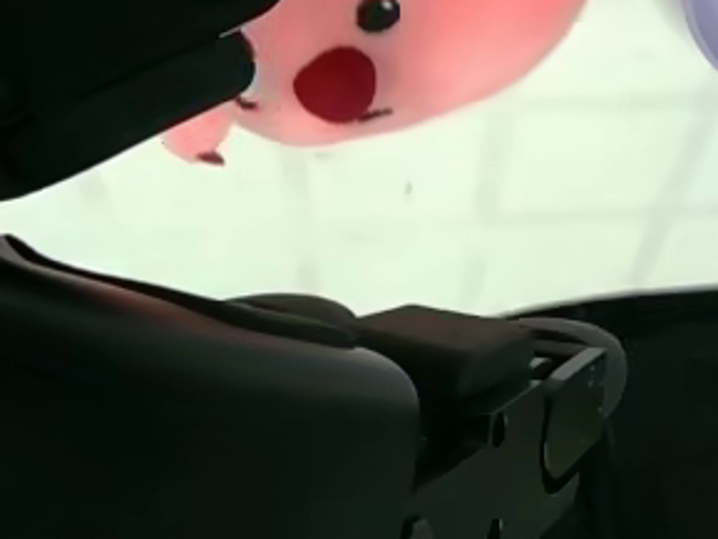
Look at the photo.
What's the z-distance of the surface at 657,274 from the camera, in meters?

That's 0.536 meters.

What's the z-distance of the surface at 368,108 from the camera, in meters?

That's 0.236 meters.

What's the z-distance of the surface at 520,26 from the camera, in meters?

That's 0.233 meters.

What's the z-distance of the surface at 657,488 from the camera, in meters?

That's 0.875 meters.

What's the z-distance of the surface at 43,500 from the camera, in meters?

That's 0.065 meters.

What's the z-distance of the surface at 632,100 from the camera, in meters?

That's 0.401 meters.

